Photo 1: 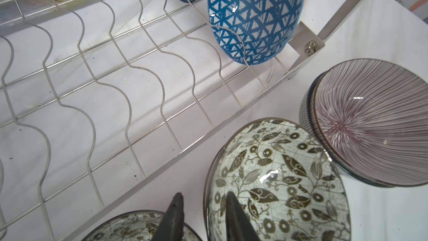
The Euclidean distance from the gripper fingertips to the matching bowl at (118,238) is 10 cm.
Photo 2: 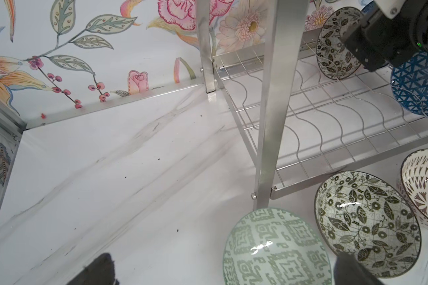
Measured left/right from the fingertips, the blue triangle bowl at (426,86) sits 33 cm right.
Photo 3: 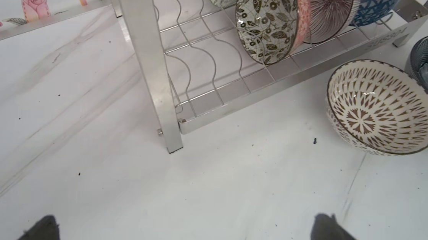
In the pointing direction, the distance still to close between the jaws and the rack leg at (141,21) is 10 cm.
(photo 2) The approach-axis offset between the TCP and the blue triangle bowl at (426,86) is 29 cm.
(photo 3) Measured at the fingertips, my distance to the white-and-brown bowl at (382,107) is 35 cm.
